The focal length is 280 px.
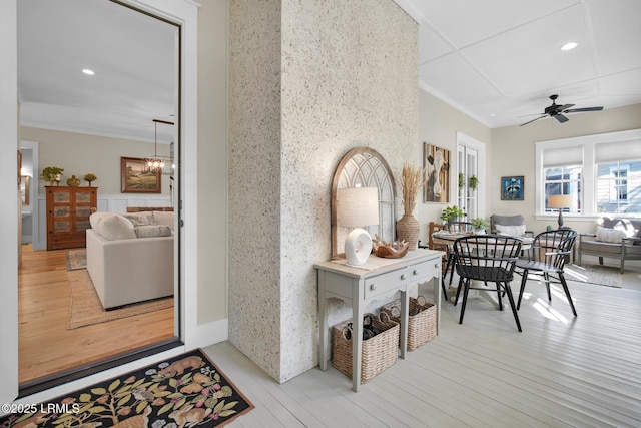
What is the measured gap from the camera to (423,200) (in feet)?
14.6

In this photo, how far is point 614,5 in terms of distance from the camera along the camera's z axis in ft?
8.82

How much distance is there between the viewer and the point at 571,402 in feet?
5.23

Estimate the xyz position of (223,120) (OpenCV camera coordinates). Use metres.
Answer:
(-0.78, -0.75, 2.26)

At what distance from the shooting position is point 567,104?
482cm

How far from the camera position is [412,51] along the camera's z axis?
2.88 m

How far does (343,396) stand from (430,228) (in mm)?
3438

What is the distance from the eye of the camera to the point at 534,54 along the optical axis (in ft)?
11.7

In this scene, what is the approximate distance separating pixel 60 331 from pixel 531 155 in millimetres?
8291

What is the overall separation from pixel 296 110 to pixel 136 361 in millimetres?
1975

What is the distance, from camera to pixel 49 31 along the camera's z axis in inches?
116

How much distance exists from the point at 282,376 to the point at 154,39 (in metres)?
3.64

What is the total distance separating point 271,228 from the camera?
1.82m

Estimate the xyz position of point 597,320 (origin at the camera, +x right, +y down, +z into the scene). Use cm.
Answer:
(271, 104, 273)

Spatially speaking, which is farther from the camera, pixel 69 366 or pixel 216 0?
pixel 216 0

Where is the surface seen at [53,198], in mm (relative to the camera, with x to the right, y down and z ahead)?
(-5990, -337, 6281)

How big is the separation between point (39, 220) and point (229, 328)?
7.07 meters

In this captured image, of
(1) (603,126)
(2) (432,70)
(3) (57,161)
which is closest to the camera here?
(2) (432,70)

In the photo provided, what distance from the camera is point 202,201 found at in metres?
2.16

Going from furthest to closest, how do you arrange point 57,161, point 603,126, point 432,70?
1. point 57,161
2. point 603,126
3. point 432,70

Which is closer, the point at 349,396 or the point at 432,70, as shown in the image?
the point at 349,396

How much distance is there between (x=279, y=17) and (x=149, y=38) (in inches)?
88.7

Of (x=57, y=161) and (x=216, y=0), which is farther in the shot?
(x=57, y=161)
